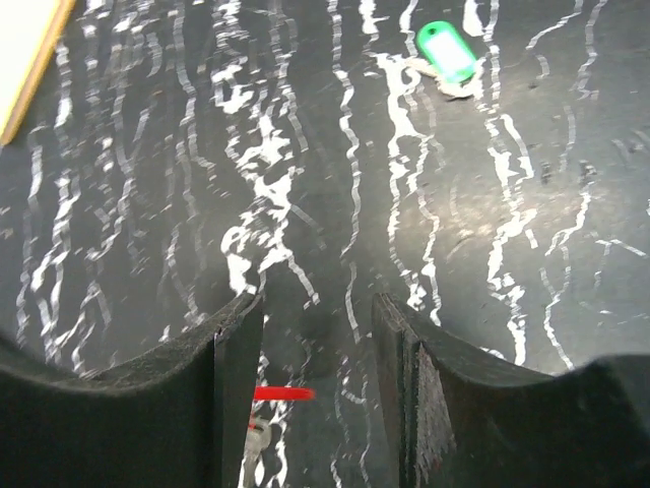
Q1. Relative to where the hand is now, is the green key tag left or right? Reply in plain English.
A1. Right.

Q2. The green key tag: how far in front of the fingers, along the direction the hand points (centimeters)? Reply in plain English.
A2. 18.8 cm in the pointing direction.

